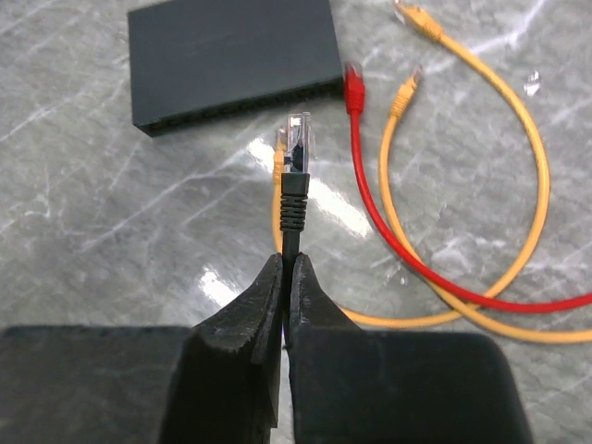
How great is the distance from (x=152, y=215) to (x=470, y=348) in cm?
28.0

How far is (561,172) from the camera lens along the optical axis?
9.27 inches

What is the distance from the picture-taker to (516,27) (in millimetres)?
257

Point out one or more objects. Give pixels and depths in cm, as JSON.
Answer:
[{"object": "flat black switch box", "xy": [231, 55], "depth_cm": 26.4}, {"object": "plug", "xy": [298, 139], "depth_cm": 13.3}]

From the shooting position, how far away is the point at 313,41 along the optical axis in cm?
25.4

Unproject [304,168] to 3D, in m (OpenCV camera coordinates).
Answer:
(0.001, -0.019, 0.133)

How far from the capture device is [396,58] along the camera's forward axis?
269 mm

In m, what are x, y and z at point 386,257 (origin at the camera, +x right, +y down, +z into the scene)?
(0.056, 0.025, 0.245)

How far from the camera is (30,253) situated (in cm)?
29.4

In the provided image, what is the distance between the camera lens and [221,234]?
0.268 meters

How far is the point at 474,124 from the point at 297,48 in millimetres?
134

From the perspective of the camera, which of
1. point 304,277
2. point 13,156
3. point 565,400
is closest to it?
point 304,277

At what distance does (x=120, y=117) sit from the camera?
30.1cm

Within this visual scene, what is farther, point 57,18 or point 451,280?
point 57,18

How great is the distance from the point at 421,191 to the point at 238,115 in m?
0.149

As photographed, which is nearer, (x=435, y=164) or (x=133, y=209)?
(x=435, y=164)

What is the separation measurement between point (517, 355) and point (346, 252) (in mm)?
122

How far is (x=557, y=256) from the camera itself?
22.7cm
